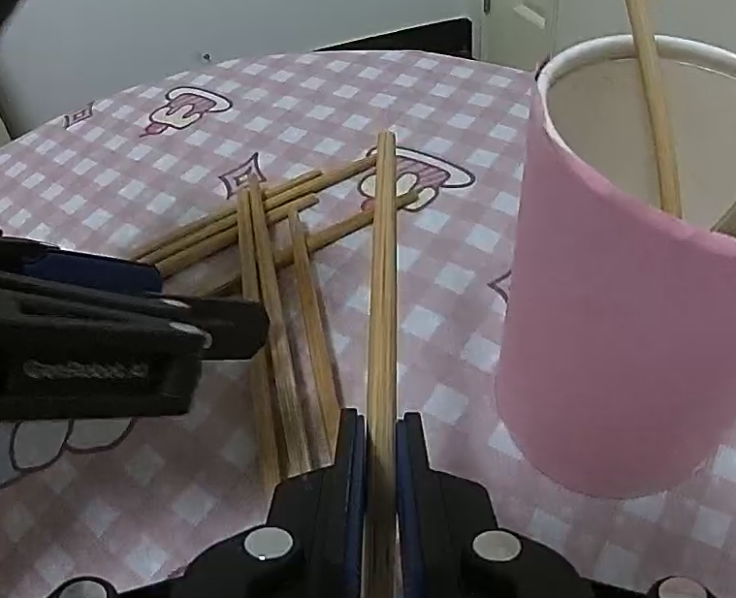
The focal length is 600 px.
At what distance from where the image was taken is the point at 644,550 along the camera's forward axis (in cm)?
15.2

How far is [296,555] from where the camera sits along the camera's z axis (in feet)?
0.254

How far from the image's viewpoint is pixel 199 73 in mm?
358

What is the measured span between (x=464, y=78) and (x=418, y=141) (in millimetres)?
70

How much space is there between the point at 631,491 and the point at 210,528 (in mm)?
127

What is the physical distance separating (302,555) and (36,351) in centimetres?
6.0

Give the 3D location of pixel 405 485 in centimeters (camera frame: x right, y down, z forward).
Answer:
(0.6, 3.2, 9.9)

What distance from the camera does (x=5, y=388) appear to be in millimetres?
95

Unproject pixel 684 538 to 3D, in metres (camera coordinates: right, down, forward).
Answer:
(0.094, 0.073, 0.152)

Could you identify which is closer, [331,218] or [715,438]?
[715,438]

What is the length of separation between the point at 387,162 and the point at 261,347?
79mm

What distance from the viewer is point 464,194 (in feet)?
0.841

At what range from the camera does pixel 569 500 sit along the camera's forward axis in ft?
0.546

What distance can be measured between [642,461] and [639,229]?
0.081 m

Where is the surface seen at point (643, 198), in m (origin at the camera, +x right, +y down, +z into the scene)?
(0.077, -0.028, 0.153)

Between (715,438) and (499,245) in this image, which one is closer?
(715,438)

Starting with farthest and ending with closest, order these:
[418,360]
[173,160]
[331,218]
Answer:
1. [173,160]
2. [331,218]
3. [418,360]

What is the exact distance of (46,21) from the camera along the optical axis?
124.7 cm

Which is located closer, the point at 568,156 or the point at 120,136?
the point at 568,156

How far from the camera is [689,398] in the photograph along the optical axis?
0.387 feet

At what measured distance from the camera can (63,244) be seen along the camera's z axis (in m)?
0.261

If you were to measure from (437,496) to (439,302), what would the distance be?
5.09 inches

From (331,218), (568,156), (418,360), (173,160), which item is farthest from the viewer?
(173,160)
